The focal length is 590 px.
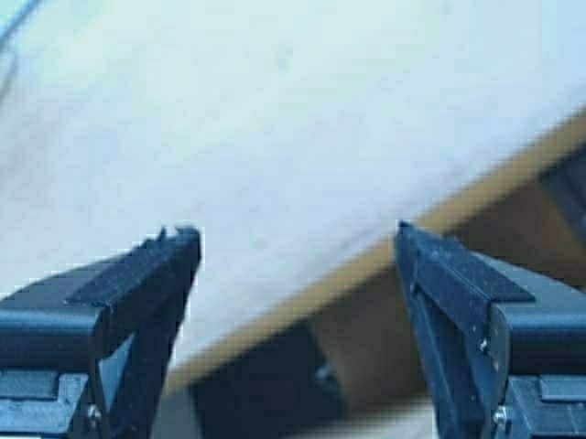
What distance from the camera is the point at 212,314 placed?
0.538 m

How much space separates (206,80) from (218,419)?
3.087 ft

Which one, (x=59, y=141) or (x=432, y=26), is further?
(x=59, y=141)

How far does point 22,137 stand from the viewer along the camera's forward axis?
0.693 metres

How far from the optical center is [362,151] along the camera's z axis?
49.7cm

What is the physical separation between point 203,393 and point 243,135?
0.936m

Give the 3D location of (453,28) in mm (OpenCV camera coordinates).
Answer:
(106, -138, 470)

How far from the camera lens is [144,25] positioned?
625 mm

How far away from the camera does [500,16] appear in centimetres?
45.1

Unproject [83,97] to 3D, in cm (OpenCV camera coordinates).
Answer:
(-26.1, -11.6, 65.4)

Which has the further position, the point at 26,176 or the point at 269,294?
the point at 26,176

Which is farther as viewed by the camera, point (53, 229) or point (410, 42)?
point (53, 229)

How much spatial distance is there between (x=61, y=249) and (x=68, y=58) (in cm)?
22.0

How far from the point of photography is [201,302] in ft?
1.786

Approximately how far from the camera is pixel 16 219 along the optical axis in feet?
2.220

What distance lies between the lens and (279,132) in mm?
536

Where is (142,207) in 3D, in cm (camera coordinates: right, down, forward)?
(-17.8, 0.5, 59.5)

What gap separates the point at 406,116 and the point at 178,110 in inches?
9.44

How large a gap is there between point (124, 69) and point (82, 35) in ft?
0.277

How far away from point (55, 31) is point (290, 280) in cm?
43.4

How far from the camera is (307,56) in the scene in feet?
1.751
